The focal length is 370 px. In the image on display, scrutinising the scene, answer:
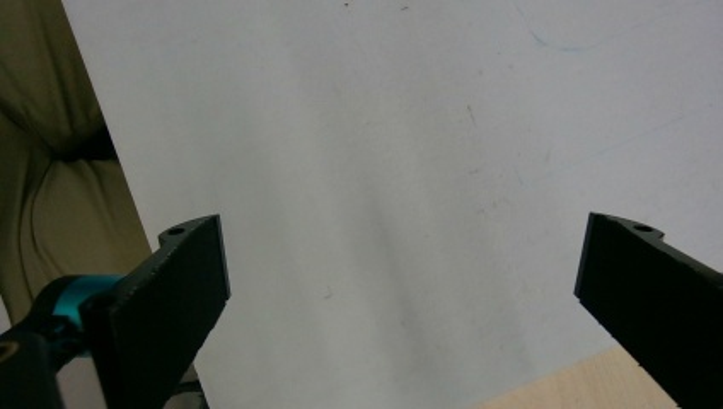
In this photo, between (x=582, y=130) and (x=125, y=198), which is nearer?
(x=582, y=130)

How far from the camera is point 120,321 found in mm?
60

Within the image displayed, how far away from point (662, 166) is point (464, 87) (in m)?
0.147

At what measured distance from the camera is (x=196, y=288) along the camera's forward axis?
0.086 m

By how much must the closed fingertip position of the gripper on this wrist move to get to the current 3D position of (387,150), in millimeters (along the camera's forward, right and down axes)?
(142, 10, -43)

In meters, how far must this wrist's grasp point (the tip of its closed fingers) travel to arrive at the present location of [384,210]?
0.139

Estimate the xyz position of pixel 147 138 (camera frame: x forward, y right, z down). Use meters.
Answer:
(0.255, -0.148, -0.045)

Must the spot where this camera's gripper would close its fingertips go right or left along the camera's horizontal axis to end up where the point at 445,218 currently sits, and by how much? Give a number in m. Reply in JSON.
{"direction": "right", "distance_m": 0.049}

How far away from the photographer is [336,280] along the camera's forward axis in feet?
0.814

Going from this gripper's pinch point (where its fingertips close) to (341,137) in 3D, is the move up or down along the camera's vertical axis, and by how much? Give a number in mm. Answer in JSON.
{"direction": "up", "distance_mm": 52}

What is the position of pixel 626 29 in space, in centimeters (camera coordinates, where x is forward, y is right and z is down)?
(26.1, 18.9, -12.4)

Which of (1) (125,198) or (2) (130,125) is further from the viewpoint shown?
(1) (125,198)

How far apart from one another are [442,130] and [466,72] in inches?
1.77

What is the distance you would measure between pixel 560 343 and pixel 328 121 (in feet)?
0.709

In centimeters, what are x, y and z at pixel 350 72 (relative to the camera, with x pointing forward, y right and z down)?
(25.8, -0.7, -9.2)

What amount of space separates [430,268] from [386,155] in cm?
8.2

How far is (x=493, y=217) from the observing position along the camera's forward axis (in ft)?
0.824

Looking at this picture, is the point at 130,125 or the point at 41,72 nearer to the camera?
the point at 130,125

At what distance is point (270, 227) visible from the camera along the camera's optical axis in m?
0.250

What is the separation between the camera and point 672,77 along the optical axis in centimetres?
25.8

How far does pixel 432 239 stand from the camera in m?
0.250

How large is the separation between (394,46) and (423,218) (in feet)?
0.401

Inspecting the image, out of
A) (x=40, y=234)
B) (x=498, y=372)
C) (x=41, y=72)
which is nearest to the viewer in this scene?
(x=498, y=372)

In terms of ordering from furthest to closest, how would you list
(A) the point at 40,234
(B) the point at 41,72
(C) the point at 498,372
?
(B) the point at 41,72 → (A) the point at 40,234 → (C) the point at 498,372

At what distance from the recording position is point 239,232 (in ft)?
0.821

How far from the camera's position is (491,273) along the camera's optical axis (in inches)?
9.79

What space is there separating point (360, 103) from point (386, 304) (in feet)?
0.453
